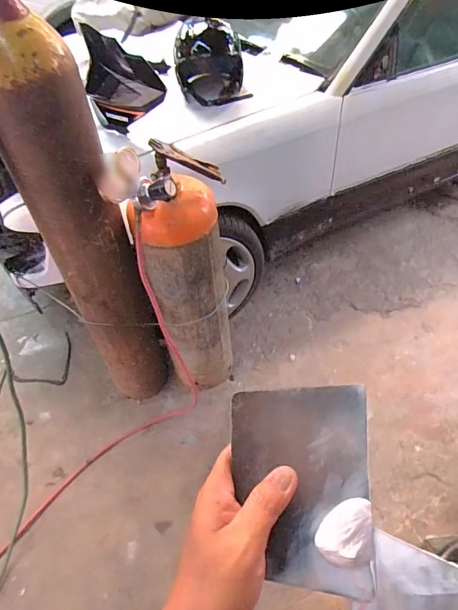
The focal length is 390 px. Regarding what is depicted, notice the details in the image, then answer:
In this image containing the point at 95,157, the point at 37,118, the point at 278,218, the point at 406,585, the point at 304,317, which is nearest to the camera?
the point at 406,585

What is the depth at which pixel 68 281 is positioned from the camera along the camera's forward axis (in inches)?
44.28

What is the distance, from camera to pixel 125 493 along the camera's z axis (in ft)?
4.676

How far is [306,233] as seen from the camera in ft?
6.036

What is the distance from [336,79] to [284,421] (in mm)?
1538

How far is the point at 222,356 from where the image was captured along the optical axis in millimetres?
1559

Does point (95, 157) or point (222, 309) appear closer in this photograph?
point (95, 157)

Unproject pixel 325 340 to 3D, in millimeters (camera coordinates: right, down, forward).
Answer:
(450, 164, 1808)

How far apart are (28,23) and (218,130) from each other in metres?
0.820

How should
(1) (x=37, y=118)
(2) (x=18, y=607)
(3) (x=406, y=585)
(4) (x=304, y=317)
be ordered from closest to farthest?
(3) (x=406, y=585)
(1) (x=37, y=118)
(2) (x=18, y=607)
(4) (x=304, y=317)

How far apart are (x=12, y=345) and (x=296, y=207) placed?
1438 mm

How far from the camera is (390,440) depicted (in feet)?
4.884

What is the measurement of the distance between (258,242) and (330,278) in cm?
60.7

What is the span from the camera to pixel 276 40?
61.72 inches

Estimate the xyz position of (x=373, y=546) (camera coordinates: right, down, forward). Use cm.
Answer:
(9.9, 16.5, 26.6)

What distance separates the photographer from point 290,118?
145.4cm

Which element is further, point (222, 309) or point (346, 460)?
point (222, 309)

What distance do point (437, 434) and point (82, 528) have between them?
1317mm

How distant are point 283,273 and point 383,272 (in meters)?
0.519

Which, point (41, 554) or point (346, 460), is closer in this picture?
point (346, 460)

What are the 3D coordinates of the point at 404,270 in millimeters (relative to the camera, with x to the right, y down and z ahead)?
(914, -180, 2033)

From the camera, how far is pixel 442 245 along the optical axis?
2156mm

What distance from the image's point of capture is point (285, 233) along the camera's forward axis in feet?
5.743
